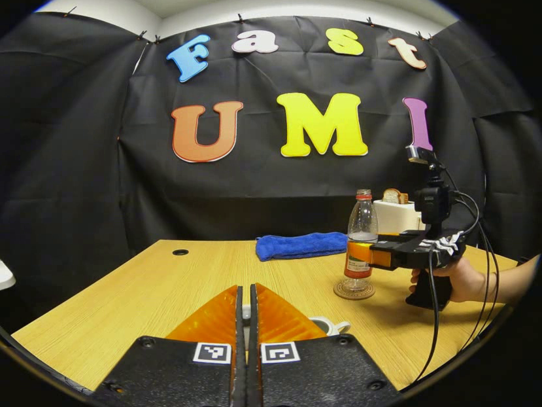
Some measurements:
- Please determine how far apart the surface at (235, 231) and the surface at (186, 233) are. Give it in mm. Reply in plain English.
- Straight-line distance, the surface at (235, 231) to the surface at (186, 233): 202 millimetres.
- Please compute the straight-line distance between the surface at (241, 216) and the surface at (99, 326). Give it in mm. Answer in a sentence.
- The distance separating the surface at (241, 216) and the surface at (99, 326) is roughly 612 millimetres.
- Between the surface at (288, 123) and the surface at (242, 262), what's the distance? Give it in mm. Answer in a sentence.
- The distance separating the surface at (288, 123) and the surface at (242, 262) is roughly 568 millimetres.
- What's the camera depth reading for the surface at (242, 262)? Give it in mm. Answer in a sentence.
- The depth of the surface at (242, 262) is 561 millimetres.
